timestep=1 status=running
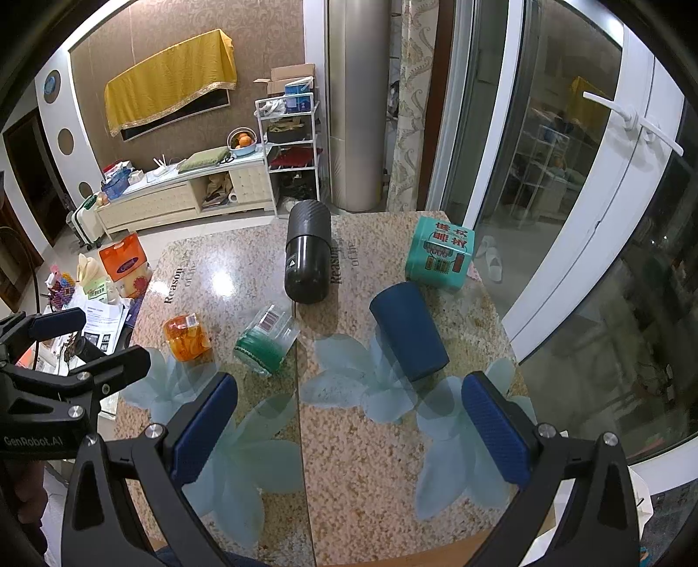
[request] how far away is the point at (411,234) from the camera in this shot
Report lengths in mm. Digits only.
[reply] 519
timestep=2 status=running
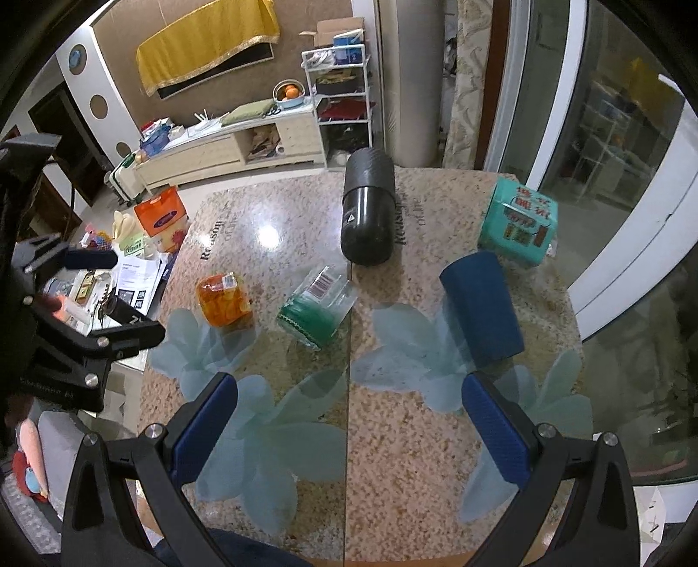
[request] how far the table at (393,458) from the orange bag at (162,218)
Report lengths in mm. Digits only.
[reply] 942
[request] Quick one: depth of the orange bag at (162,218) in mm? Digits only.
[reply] 718
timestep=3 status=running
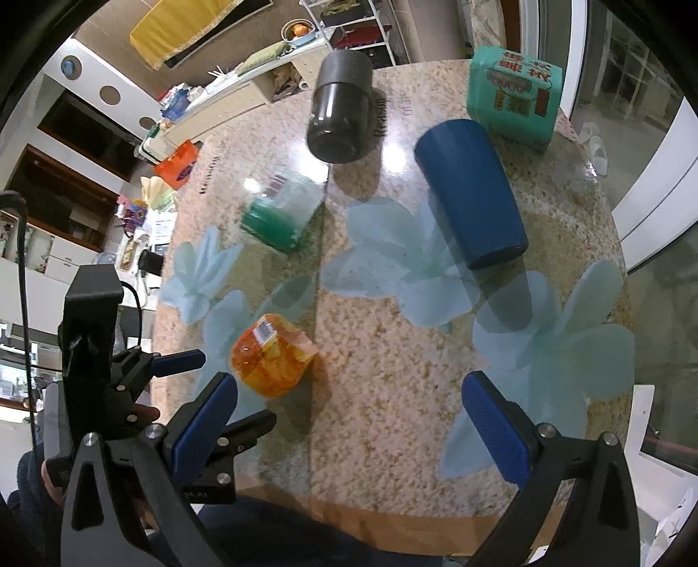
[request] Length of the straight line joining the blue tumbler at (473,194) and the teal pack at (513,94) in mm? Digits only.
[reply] 124
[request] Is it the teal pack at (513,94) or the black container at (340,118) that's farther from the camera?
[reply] black container
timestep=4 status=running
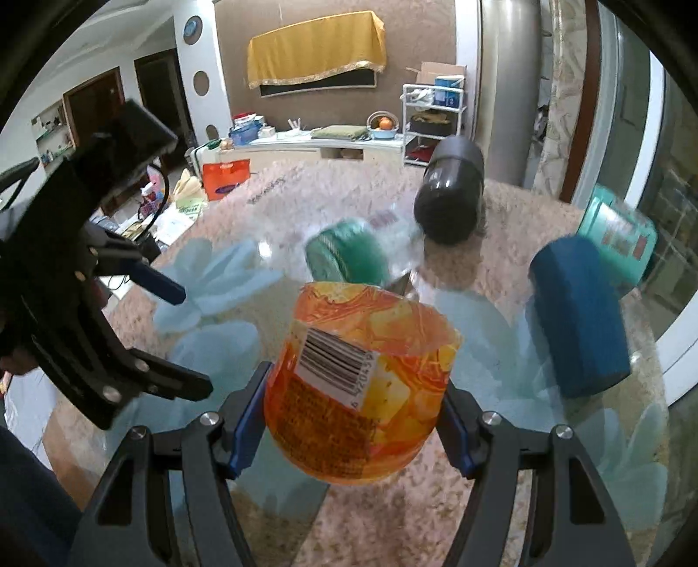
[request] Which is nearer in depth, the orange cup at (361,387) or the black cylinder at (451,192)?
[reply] orange cup
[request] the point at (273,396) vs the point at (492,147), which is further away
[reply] point at (492,147)
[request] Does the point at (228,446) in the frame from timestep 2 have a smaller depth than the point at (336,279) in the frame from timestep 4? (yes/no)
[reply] no
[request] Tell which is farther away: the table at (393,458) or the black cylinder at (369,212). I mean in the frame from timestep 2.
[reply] black cylinder
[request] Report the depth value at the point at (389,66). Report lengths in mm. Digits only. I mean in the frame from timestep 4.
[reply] 1312
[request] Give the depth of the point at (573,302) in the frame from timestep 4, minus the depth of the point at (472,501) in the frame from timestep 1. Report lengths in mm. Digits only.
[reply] -90
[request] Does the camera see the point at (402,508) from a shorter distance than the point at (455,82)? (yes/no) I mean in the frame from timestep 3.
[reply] yes
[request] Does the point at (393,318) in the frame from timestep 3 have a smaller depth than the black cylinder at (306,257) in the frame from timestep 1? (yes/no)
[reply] yes
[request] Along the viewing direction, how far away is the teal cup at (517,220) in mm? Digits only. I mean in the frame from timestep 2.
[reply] 273
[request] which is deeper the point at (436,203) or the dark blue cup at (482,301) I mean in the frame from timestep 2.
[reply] point at (436,203)
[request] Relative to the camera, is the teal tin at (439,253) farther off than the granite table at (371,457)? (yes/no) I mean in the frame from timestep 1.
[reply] yes
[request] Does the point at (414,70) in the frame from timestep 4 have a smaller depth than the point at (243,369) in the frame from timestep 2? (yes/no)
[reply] no
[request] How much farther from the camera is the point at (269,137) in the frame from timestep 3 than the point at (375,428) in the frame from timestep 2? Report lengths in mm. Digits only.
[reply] 102
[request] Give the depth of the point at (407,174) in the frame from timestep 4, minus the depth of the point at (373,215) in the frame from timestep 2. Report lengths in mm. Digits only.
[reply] 81
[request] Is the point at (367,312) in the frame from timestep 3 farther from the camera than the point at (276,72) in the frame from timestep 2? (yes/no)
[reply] no
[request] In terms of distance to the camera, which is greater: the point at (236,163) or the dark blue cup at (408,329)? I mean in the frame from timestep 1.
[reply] point at (236,163)
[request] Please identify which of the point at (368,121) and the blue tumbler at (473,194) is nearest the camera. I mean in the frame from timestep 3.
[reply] blue tumbler at (473,194)
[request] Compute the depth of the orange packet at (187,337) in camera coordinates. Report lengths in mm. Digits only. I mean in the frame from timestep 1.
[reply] 319
